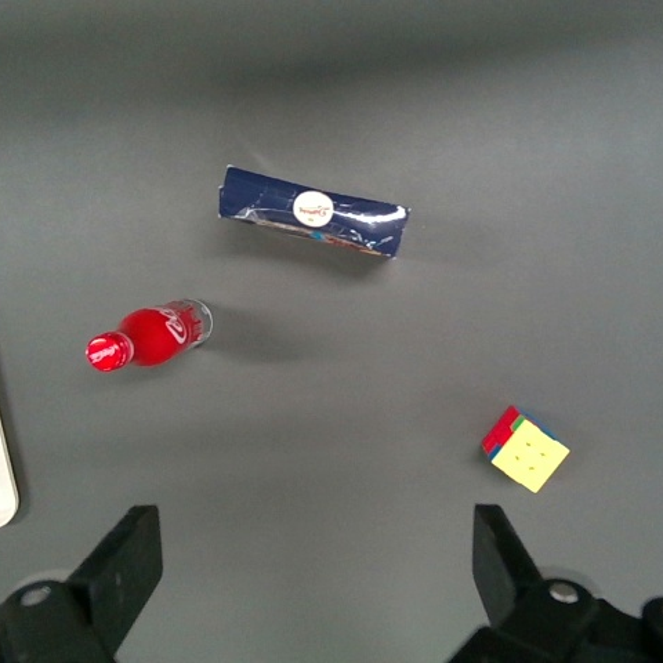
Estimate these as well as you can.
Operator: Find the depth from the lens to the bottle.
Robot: 17.6 in
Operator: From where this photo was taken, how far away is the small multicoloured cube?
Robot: 20.7 in
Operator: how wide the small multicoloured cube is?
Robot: 2.8 in
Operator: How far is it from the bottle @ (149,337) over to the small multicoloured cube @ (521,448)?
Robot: 14.4 in
